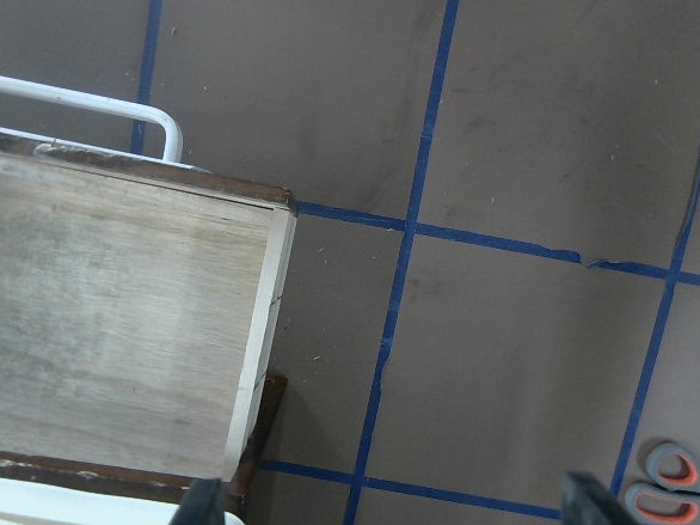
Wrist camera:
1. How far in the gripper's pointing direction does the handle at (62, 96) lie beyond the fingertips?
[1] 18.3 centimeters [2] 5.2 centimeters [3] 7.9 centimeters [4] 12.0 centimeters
1
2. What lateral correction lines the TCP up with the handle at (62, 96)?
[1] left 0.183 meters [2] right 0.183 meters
1
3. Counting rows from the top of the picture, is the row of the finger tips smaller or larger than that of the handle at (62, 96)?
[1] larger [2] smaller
1
